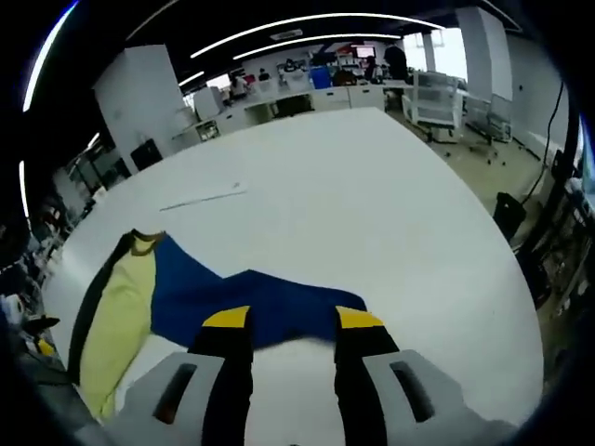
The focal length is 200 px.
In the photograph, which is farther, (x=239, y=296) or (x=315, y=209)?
(x=315, y=209)

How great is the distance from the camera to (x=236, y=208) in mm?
369

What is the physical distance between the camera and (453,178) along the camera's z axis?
11.16 inches

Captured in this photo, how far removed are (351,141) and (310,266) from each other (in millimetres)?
390

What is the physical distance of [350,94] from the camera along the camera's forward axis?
1.696 m

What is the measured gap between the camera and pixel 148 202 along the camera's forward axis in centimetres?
55.8

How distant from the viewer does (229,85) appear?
3763 millimetres

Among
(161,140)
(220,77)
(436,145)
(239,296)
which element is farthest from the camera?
(220,77)

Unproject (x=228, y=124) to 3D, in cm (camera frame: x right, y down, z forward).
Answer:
(-77.0, -118.0, 203.0)

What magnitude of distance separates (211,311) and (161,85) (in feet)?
11.655

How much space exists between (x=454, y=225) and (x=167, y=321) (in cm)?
42.4

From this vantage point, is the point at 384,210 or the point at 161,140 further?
the point at 161,140

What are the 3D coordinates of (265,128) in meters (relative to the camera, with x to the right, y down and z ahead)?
(-0.122, -0.414, 0.783)

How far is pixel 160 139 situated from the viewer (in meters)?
2.220

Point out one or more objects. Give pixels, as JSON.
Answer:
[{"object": "blue sleeve", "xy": [251, 302]}]

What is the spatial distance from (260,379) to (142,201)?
74.0cm

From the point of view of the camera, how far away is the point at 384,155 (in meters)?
0.394

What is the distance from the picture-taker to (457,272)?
0.167 meters
